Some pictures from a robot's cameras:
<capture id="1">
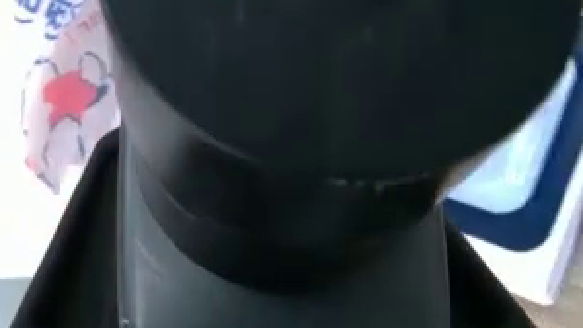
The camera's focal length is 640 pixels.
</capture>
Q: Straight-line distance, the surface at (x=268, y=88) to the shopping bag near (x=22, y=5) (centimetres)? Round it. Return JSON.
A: {"estimate_cm": 42}
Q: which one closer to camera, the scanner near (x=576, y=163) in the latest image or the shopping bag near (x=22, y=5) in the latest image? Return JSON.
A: {"estimate": "scanner"}
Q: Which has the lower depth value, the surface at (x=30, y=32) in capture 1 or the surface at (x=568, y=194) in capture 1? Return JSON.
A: {"estimate": "surface at (x=568, y=194) in capture 1"}
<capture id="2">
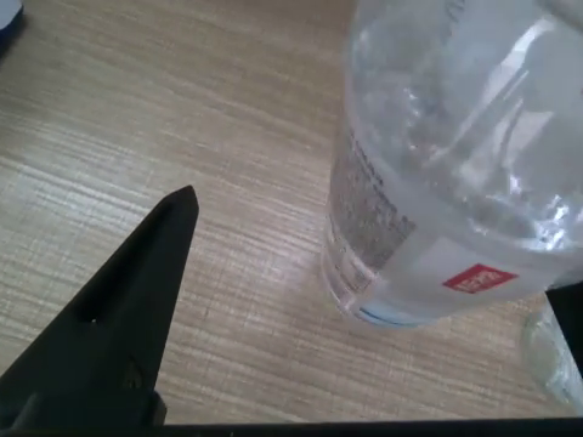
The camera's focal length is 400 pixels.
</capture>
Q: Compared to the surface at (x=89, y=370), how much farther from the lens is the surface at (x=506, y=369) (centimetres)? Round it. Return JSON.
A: {"estimate_cm": 12}
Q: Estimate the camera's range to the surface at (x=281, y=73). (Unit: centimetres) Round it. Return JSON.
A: {"estimate_cm": 24}
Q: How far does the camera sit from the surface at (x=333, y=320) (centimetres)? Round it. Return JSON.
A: {"estimate_cm": 19}
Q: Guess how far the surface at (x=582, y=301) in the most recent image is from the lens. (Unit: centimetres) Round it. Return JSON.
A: {"estimate_cm": 8}
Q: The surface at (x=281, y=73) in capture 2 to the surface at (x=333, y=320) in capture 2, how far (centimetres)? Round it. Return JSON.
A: {"estimate_cm": 14}
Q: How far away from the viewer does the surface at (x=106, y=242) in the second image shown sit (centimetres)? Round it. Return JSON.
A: {"estimate_cm": 20}
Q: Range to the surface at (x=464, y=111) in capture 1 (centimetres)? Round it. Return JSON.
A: {"estimate_cm": 5}
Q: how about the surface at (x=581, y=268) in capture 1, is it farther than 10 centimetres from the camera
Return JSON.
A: {"estimate": true}
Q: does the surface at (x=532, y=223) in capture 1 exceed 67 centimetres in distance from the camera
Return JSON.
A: {"estimate": false}
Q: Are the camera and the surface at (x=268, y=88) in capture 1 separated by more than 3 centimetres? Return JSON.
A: {"estimate": true}
